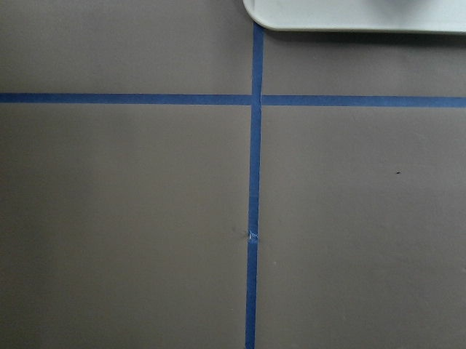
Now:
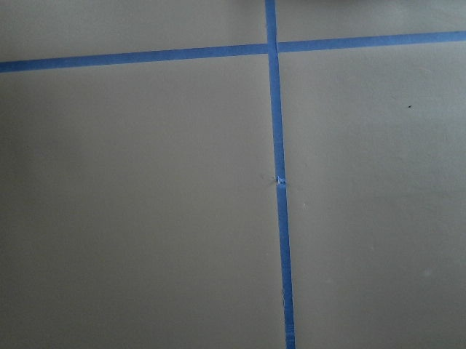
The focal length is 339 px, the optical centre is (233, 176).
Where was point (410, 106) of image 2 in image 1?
[398, 172]
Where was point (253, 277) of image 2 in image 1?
[216, 330]
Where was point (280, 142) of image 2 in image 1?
[256, 196]
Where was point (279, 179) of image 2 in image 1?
[251, 234]
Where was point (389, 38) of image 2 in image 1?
[382, 99]
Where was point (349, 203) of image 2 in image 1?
[324, 268]
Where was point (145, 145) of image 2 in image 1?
[120, 186]
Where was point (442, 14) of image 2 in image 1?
[443, 78]
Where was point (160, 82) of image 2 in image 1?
[140, 125]
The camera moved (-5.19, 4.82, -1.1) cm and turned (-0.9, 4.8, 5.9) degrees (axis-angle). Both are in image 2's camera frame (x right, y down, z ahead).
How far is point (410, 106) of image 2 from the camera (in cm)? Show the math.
Match in image 1: (398, 172)
Lens distortion: small
Corrected for the turn = (398, 172) rotated by (0.9, -4.8, -5.9) degrees = (363, 152)
Disparity in x = 363 − 410 = -47 px
Pixels from centre = 363 − 233 = 130 px
Depth = (focal length × move right − pixels from centre × move ahead) ÷ disparity = (339 × (-5.19) − 130 × (-1.1)) ÷ (-47) = (-1759.41 − (-143)) ÷ (-47) = -1616.41 ÷ (-47) = 34.4 cm
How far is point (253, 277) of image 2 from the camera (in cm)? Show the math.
Match in image 1: (216, 330)
Lens distortion: small
Corrected for the turn = (216, 330) rotated by (0.9, -4.8, -5.9) degrees = (203, 327)
Disparity in x = 203 − 253 = -50 px
Pixels from centre = 203 − 233 = -30 px
Depth = (focal length × move right − pixels from centre × move ahead) ÷ disparity = (339 × (-5.19) − (-30) × (-1.1)) ÷ (-50) = (-1759.41 − 33) ÷ (-50) = -1792.41 ÷ (-50) = 35.8 cm
